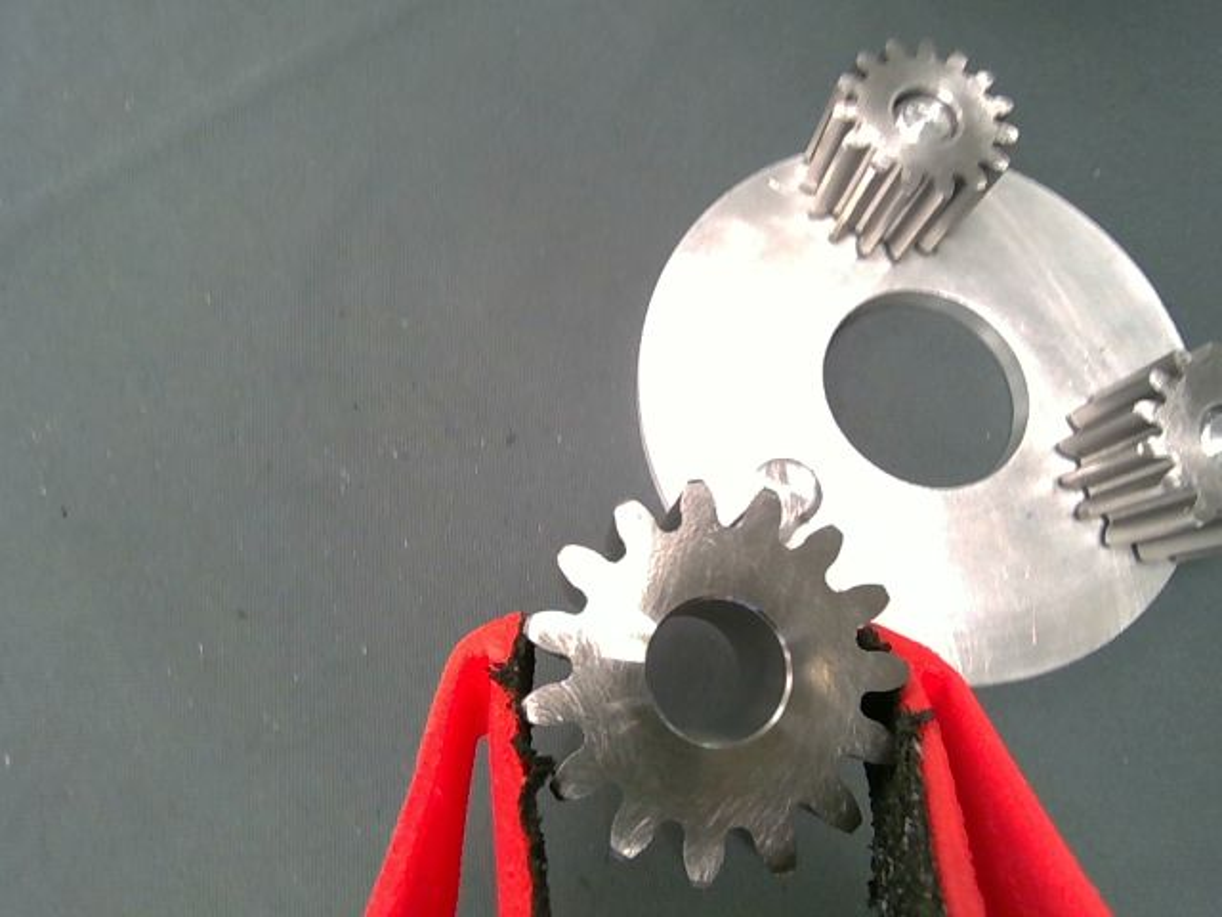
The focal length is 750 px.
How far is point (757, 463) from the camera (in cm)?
16.7
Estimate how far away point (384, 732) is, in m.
0.152
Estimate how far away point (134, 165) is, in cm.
18.6
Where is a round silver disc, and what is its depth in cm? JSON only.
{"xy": [999, 581], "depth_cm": 16.1}
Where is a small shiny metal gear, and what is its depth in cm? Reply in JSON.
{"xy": [905, 153], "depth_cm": 16.1}
